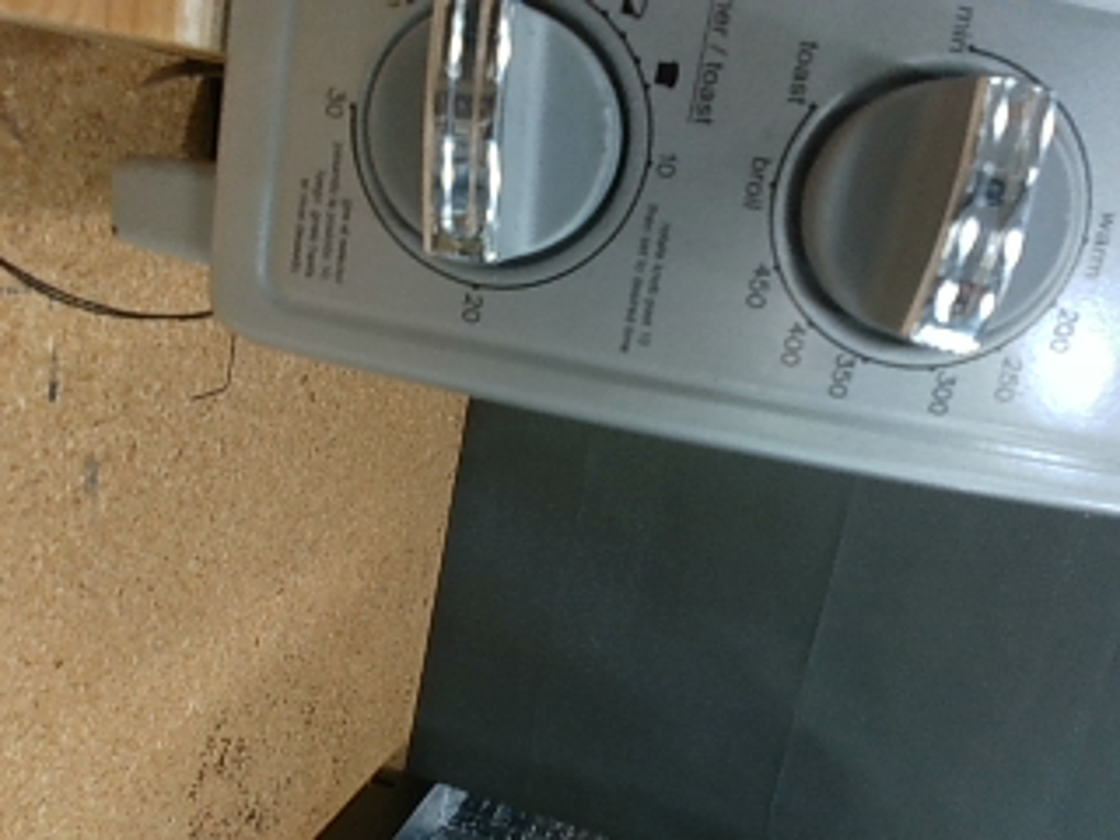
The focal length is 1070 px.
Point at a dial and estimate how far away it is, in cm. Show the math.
Position in the image: (943, 208)
Opposite edges: (799, 217), (1083, 217)
Apparent size = 1083 - 799 = 284 px
Physical size ~ 3.7 cm
Distance from the camera = focal length * physical size / apparent size = 1070 * 3.7 / 284 = 13.9 cm
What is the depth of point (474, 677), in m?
0.569
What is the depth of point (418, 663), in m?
0.565
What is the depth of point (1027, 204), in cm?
12.8
